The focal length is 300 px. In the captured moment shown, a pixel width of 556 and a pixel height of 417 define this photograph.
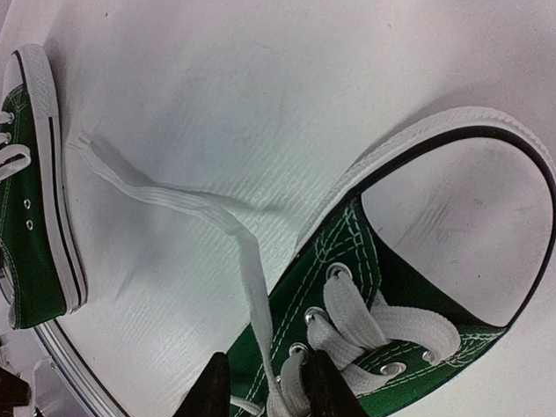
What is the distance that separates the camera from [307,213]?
137 mm

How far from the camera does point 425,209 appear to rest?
79mm

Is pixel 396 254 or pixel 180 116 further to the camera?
pixel 180 116

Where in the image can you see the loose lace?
(171, 196)

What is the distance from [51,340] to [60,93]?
29.8 centimetres

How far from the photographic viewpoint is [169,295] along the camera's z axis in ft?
0.605

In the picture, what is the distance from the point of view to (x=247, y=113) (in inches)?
5.55

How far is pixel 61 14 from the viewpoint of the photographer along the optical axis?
201 mm

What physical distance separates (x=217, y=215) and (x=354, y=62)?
101 mm

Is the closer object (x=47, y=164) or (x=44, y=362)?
(x=47, y=164)

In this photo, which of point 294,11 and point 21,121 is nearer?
point 294,11

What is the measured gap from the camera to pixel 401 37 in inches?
4.22

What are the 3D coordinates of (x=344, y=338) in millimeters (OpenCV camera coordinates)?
(21, 40, 87)

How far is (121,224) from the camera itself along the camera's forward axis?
0.192m

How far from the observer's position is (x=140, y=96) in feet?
0.551

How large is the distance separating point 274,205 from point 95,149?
0.149 metres

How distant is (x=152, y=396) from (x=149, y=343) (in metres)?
0.070

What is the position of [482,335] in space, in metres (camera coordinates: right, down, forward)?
(0.068, 0.042, 0.079)
